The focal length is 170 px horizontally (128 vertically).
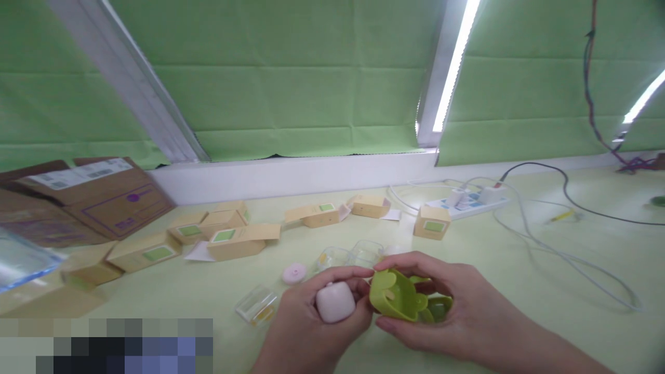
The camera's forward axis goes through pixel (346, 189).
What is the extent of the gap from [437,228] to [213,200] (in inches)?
24.60

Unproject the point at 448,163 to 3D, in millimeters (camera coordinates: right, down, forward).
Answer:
(344, -116, 570)

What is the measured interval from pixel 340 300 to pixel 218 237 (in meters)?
0.28

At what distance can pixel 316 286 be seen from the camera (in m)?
0.16

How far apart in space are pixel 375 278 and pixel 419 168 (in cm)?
49.1

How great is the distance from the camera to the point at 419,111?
561mm

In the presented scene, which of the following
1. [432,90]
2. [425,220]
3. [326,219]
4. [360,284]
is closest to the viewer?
[360,284]

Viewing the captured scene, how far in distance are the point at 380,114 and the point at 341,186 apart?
342mm

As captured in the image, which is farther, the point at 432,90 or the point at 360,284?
the point at 432,90

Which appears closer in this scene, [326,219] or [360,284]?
[360,284]

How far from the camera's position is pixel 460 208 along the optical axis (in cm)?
40.1

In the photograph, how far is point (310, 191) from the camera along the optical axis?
21.43 inches

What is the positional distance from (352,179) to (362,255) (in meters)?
0.31

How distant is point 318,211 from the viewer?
0.38 meters

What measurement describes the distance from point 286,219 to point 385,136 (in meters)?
0.47

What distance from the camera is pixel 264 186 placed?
20.99 inches

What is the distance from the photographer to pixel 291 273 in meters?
0.24

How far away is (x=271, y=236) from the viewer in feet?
1.04

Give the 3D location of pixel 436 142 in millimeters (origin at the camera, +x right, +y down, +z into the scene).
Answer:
(322, -223, 608)

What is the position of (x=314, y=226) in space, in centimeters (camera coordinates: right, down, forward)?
(-7.2, 11.1, 38.4)

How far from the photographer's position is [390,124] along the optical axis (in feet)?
1.88

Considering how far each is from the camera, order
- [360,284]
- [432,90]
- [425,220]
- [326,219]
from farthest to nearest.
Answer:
[432,90] → [326,219] → [425,220] → [360,284]

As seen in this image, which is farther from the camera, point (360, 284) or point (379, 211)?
point (379, 211)
